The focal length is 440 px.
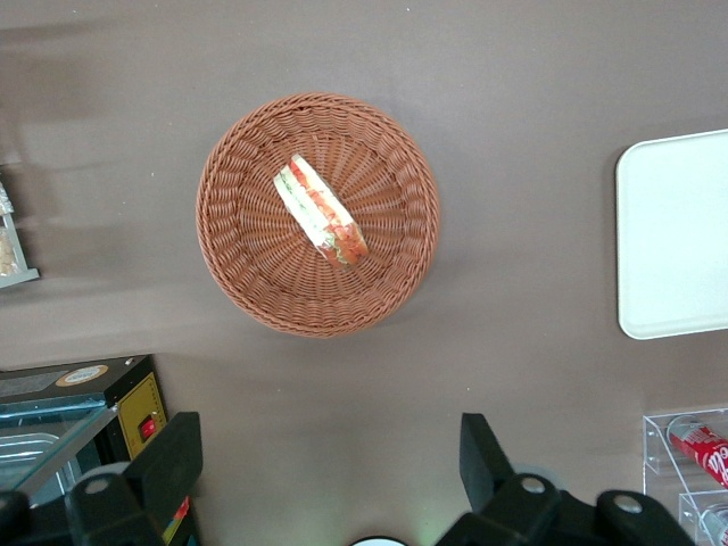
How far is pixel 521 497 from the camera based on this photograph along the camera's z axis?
0.100 m

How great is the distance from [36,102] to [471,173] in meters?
0.562

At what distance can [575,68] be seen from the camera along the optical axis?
1.760 ft

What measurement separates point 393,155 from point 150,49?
32.8 centimetres

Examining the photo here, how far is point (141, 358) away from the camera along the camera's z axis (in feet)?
2.007

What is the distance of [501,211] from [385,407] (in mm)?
323

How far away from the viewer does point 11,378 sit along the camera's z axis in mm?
614

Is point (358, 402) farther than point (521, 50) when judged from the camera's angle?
Yes

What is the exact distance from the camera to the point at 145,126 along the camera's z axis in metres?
0.563

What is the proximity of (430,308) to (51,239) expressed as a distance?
0.528m

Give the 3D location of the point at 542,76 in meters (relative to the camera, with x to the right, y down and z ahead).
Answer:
(0.215, -0.249, 0.539)

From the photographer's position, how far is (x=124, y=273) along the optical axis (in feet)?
1.996

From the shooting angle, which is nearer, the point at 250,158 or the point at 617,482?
the point at 250,158

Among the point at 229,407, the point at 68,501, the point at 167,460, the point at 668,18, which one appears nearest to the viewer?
the point at 68,501

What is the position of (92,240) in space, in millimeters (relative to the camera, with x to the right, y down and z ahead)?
(-375, -52, 599)

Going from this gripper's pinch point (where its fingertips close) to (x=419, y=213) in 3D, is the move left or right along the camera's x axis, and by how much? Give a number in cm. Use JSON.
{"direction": "right", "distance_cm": 7.6}

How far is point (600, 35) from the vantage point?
52.8 cm

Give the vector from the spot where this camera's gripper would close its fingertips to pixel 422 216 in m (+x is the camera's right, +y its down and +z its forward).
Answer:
(0.080, -0.128, 0.376)

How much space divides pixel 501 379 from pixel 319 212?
14.21 inches

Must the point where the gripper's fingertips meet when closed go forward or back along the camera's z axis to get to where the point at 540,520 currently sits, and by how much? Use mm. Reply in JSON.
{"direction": "back", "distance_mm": 71}

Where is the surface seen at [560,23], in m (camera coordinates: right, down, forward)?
(0.232, -0.307, 0.526)

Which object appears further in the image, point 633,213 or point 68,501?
point 633,213

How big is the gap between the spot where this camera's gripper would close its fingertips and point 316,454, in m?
0.551

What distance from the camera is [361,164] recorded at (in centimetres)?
55.9

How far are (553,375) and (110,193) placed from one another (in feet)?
2.164

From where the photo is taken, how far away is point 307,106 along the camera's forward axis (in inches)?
19.91

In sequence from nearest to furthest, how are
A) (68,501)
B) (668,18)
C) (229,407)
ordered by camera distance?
(68,501) < (668,18) < (229,407)
